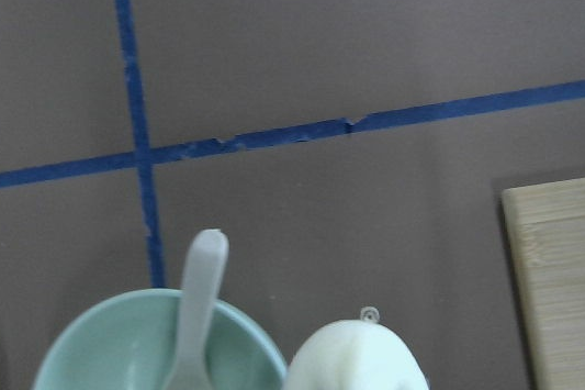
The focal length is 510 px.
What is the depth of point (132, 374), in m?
0.285
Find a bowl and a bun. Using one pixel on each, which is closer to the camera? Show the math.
Bowl: pixel (88, 370), depth ≈ 26.8 cm
Bun: pixel (355, 370), depth ≈ 20.8 cm
Depths: 20.8 < 26.8
Answer: bun
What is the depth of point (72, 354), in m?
0.259
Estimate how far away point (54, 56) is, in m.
0.325
